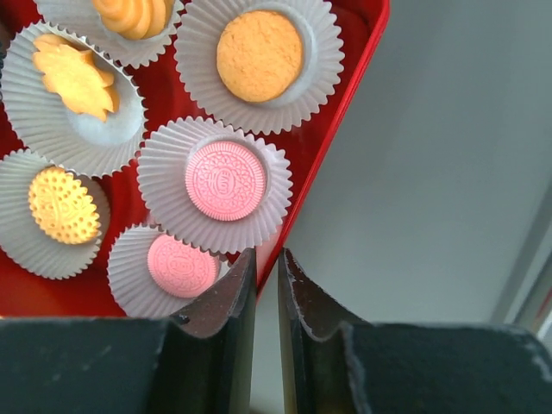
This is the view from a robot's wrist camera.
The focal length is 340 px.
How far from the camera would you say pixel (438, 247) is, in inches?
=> 7.4 inches
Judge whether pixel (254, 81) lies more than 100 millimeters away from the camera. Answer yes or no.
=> yes
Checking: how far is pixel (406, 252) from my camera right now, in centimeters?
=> 19.2 centimeters
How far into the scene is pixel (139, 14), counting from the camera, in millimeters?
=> 150 millimeters
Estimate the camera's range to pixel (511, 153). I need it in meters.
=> 0.170 meters
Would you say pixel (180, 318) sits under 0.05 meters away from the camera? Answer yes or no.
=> no
